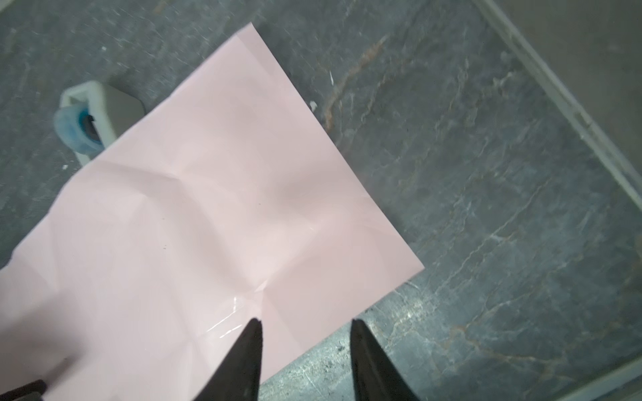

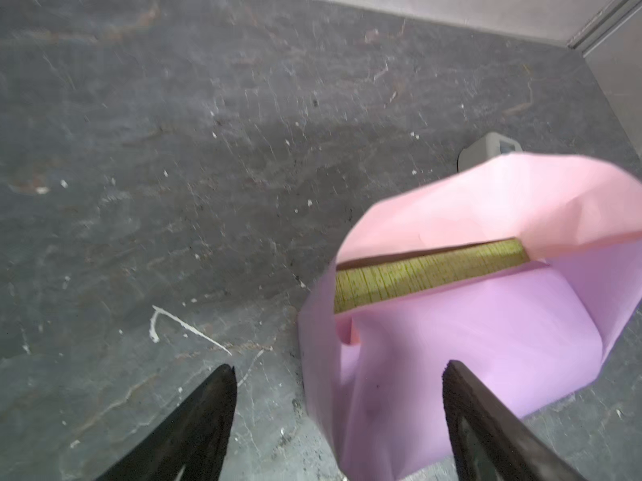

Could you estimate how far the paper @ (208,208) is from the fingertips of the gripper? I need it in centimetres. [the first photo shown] Around 19.5 centimetres.
